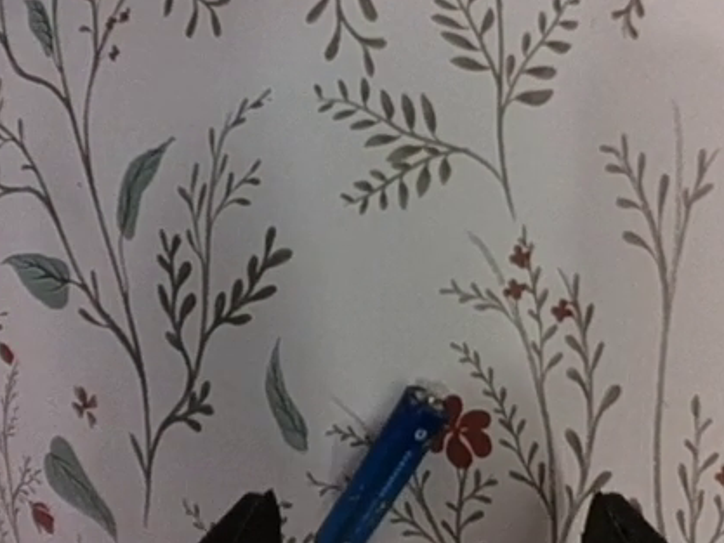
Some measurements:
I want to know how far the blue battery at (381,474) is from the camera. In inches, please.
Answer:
4.6 in
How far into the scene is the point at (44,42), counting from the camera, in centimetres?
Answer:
15.6 cm
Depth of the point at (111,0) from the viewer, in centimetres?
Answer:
14.6 cm
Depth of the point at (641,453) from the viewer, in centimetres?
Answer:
10.4 cm
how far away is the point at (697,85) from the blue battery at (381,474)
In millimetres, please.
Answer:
100 mm
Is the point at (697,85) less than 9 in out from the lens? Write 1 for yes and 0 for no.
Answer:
1
